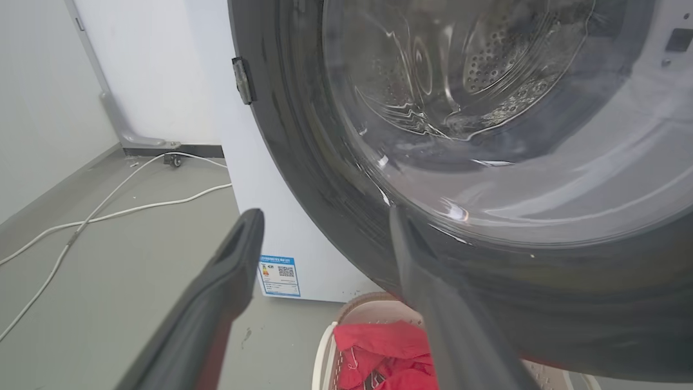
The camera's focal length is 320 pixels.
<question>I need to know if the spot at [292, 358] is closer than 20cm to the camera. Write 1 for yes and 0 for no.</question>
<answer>0</answer>
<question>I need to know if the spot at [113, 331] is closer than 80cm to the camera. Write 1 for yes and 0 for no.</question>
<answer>1</answer>
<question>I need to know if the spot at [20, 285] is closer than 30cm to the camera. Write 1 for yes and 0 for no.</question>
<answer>0</answer>
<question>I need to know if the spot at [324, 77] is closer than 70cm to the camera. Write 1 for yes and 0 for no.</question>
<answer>1</answer>
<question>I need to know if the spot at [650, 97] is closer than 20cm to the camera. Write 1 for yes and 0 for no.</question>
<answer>0</answer>
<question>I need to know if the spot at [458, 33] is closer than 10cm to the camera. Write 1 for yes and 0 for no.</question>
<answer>0</answer>
